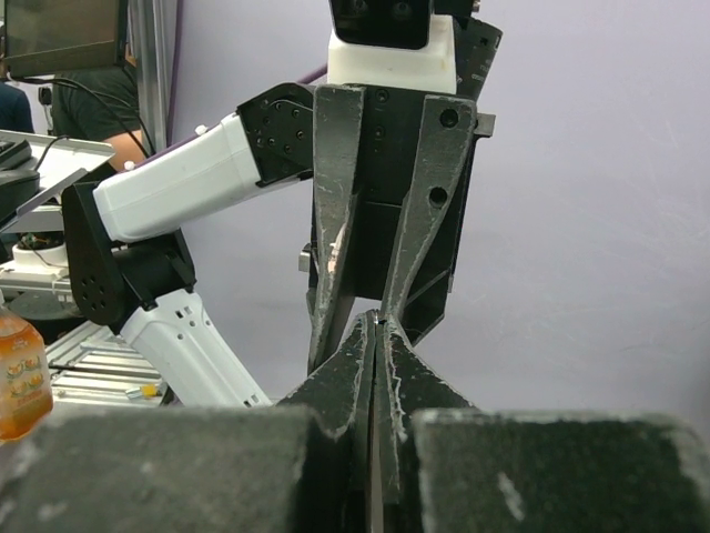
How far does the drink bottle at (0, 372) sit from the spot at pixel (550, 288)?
74.2cm.
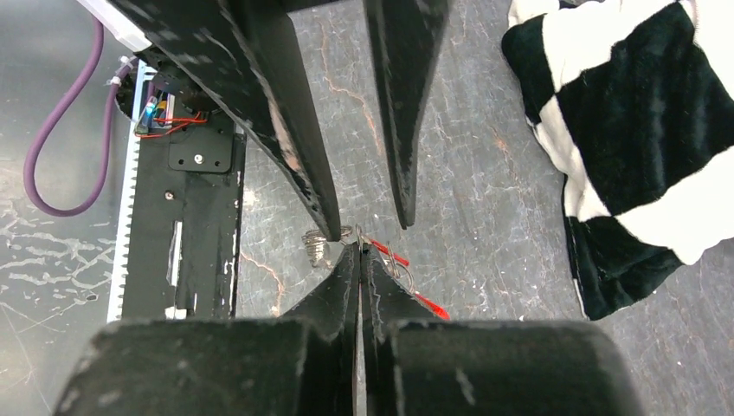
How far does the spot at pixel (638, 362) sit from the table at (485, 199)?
29.4cm.
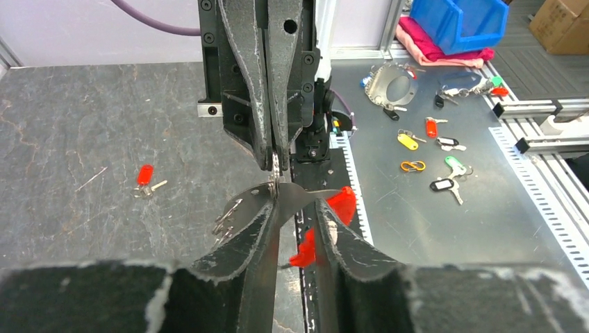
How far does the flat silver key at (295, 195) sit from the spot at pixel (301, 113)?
7.0cm.
